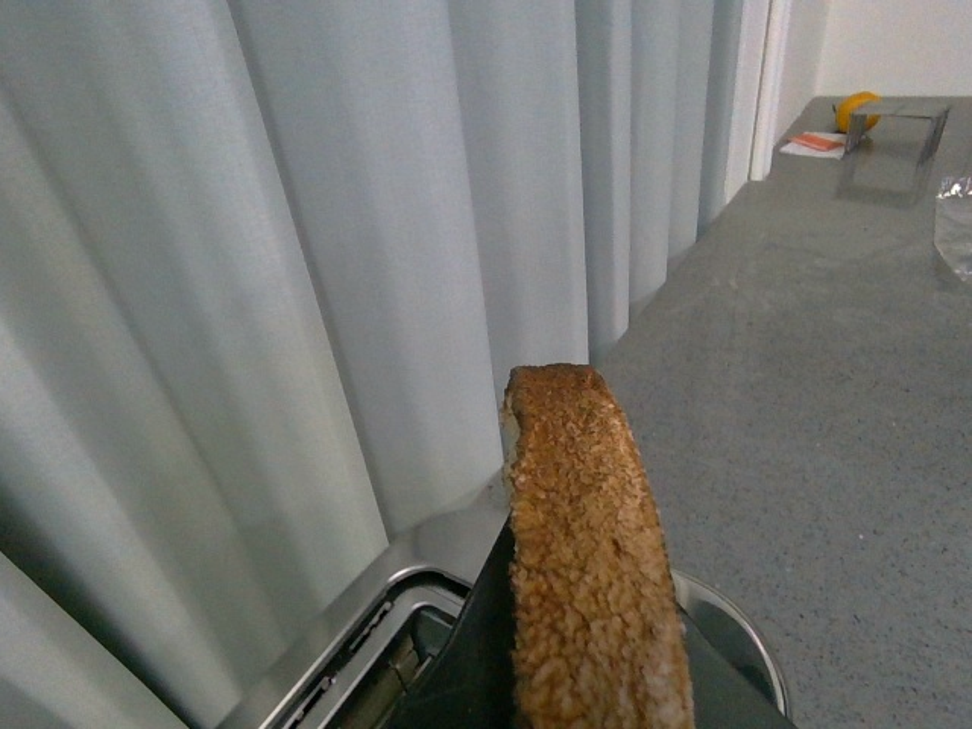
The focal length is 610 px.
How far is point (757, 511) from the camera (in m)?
0.46
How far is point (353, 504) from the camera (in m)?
0.38
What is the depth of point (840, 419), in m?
0.52
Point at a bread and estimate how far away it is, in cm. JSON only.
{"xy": [599, 653], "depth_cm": 6.2}
